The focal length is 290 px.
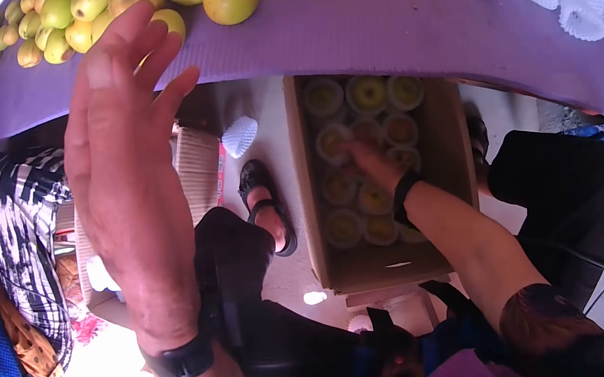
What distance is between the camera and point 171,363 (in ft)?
0.460

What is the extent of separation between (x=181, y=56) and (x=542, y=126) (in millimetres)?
916

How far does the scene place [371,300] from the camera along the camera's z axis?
2.183 feet

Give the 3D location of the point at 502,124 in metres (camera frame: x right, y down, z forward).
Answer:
(0.554, -0.191, 0.656)

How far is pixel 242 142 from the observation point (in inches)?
26.74

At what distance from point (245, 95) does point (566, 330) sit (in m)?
0.770

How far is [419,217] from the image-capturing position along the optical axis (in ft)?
1.216

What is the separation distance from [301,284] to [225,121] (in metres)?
0.463

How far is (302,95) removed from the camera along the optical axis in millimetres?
581

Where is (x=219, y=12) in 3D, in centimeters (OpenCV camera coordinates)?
(-8.9, -17.8, 24.5)

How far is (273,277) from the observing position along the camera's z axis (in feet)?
2.311

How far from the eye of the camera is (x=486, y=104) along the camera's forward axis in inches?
26.25

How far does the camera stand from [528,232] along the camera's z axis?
1.018 feet

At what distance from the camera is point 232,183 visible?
71.1cm

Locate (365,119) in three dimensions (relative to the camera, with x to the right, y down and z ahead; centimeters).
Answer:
(13.5, -15.1, 60.0)
